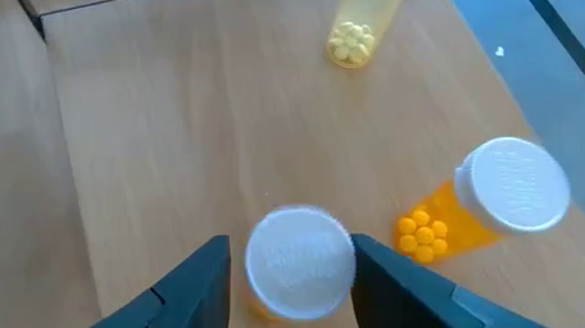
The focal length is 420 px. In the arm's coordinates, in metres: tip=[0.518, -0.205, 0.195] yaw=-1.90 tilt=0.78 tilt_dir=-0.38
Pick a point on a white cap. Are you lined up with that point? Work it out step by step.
White cap: at (300, 263)
Spot straight below the gripper: (295, 249)
Error right in the picture ≈ -0.001 m
Error up in the picture ≈ -0.007 m
Picture right, in the arm's axes = (cos(yaw), sin(yaw)) = (cos(-1.90), sin(-1.90)) = (-0.323, -0.946)
Picture up, in the arm's axes = (-sin(yaw), cos(yaw)) = (0.946, -0.323)
Move = error right × picture right + error up × picture up = -0.001 × (-0.323, -0.946) + (-0.007) × (0.946, -0.323) = (-0.006, 0.003) m
Target = tip + move = (0.518, -0.205) + (-0.006, 0.003) = (0.512, -0.202) m
Length of the move = √((-0.006)² + 0.003²) = 0.007 m
Lined up (within 0.02 m)? 0.007 < 0.02, so yes
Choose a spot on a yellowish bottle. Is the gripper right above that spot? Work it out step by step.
Yellowish bottle: at (366, 0)
Spot straight below the gripper: (295, 249)
Error right in the picture ≈ 0.031 m
Error up in the picture ≈ 0.098 m
Picture right, in the arm's axes = (cos(yaw), sin(yaw)) = (cos(-1.90), sin(-1.90)) = (-0.323, -0.946)
Picture up, in the arm's axes = (-sin(yaw), cos(yaw)) = (0.946, -0.323)
Move = error right × picture right + error up × picture up = 0.031 × (-0.323, -0.946) + 0.098 × (0.946, -0.323) = (0.083, -0.061) m
Target = tip + move = (0.518, -0.205) + (0.083, -0.061) = (0.601, -0.266) m
Length of the move = √(0.083² + (-0.061)²) = 0.103 m
Lined up (within 0.02 m)? 0.103 ≥ 0.02, so no
